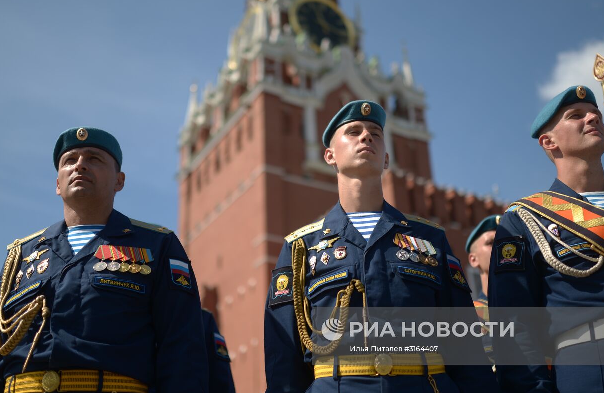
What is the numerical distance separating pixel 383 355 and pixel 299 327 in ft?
1.51

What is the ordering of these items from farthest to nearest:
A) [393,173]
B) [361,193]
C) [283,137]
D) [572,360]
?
[283,137]
[393,173]
[361,193]
[572,360]

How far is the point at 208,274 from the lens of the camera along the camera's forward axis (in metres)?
27.5

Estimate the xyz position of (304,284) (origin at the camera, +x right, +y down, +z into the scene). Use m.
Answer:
(0.02, 0.45, 3.61)

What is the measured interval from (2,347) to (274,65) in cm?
2494

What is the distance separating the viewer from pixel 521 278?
346cm

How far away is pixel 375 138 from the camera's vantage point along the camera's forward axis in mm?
3957

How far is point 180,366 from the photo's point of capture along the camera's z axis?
11.0ft

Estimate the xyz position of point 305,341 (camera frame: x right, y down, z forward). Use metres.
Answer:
(0.02, 0.70, 3.39)

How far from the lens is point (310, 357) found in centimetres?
342

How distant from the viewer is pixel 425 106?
31.4 meters

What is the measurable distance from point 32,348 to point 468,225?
2153 cm

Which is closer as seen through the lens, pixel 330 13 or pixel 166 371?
pixel 166 371

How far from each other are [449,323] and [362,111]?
126 cm

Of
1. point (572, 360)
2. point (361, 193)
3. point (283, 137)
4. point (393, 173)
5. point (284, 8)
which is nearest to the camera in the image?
point (572, 360)

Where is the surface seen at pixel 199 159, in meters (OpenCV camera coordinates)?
(-4.46, -1.60, 30.95)

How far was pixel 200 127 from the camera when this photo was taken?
104 feet

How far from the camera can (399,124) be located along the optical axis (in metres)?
29.8

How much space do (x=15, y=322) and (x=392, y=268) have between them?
1.85 m

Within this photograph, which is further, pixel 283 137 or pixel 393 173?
pixel 283 137

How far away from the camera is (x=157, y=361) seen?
342 centimetres

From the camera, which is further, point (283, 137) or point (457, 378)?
point (283, 137)

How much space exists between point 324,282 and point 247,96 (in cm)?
2431
